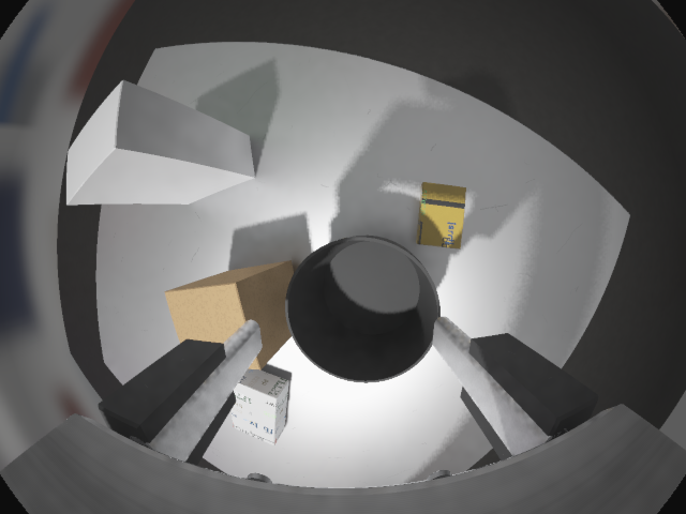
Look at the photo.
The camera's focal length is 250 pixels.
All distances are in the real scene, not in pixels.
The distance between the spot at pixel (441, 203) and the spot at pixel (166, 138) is 220 mm.
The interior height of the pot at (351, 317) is 72 mm.
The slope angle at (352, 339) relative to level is 81 degrees.
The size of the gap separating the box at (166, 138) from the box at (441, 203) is 170 mm.
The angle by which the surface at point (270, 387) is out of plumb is 0 degrees.
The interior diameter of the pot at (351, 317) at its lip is 107 mm.
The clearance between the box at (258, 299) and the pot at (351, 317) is 20 mm.
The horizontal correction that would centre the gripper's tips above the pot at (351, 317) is 3 mm.
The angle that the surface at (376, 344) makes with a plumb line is 9 degrees.
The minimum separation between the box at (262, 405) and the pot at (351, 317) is 102 mm.
